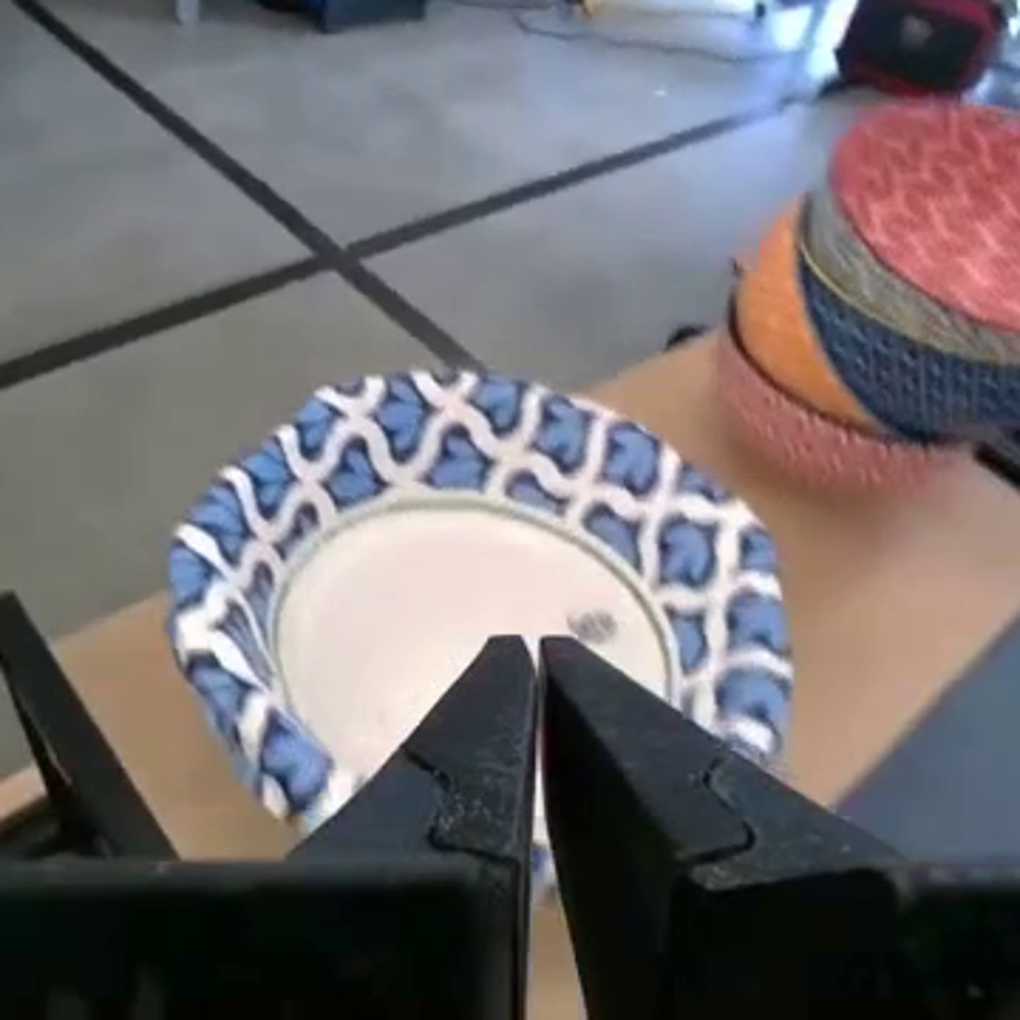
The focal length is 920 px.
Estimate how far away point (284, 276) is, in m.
1.991
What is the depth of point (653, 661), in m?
0.307
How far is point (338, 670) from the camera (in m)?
0.279
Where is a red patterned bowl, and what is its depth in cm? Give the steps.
Position in the image: (842, 457)
Opposite edges: (717, 387), (920, 480)
Span in the image = √((920 - 717)² + (480 - 387)²) = 223 px
Real span ≈ 9.0 cm
Distance from the camera = focal length · real span / span in the image = 920 · 9.0 / 223 = 37.1 cm
